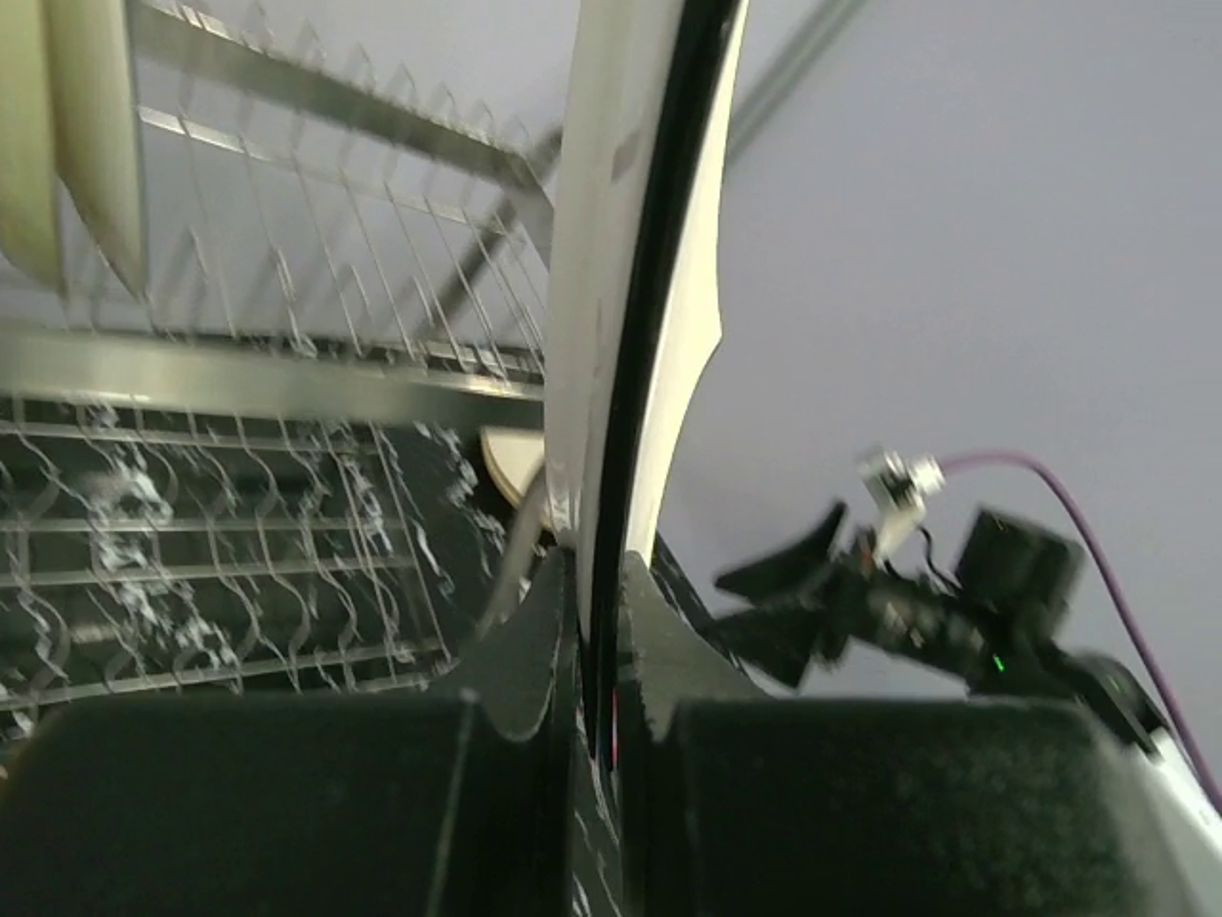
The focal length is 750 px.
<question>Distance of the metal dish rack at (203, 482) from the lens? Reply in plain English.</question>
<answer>I'd say 0.643 m.</answer>
